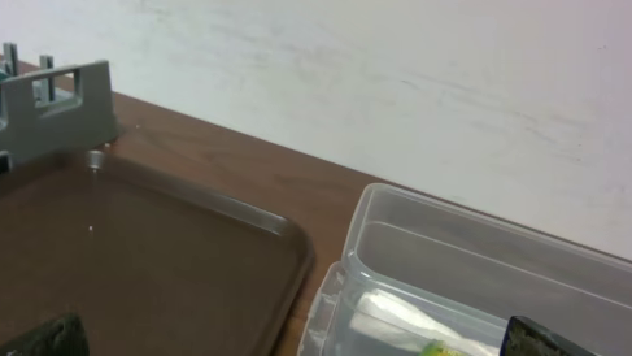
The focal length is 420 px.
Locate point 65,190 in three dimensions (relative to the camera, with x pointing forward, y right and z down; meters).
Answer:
(0.400, -0.248, 0.012)

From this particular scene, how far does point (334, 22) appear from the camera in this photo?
1.856 feet

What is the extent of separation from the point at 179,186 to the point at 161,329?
194 millimetres

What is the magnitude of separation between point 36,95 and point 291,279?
31.4 centimetres

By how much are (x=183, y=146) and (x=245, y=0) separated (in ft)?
0.710

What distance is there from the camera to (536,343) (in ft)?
0.276

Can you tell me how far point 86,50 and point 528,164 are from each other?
682 mm

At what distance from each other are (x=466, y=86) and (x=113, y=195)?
44.3cm

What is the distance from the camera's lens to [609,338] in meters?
0.358

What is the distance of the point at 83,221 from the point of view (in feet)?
1.200

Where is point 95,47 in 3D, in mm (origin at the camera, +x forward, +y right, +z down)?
(655, -352, -208)

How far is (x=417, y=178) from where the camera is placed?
0.615 meters

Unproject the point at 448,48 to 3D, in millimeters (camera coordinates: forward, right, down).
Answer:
(547, 165, -161)

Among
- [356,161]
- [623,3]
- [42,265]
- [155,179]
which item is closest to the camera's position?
[42,265]

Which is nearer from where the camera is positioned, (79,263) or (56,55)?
(79,263)

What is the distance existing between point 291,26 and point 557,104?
0.352m

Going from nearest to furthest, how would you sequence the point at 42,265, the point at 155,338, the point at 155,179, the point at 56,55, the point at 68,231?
1. the point at 155,338
2. the point at 42,265
3. the point at 68,231
4. the point at 155,179
5. the point at 56,55

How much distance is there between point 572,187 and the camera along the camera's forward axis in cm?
57.2

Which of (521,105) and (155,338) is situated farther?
(521,105)

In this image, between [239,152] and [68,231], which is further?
[239,152]

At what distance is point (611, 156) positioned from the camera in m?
0.549

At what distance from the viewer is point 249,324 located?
314mm

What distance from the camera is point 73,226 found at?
0.355 metres
